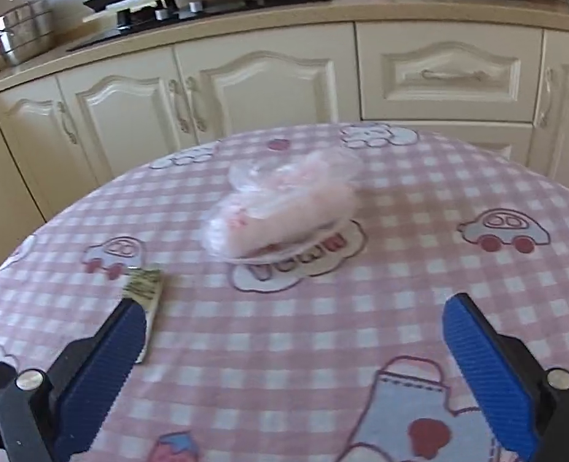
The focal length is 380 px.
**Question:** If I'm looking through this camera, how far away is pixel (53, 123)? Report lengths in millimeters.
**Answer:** ~980 mm.

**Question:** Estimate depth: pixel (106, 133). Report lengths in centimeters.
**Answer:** ~97 cm.

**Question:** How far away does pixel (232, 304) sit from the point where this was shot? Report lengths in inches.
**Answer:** ~9 in.

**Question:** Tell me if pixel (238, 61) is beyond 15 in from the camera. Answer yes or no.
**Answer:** Yes.

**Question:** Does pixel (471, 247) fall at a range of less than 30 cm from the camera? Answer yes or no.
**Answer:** Yes.

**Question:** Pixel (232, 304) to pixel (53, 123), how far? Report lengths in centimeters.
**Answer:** ~107 cm.

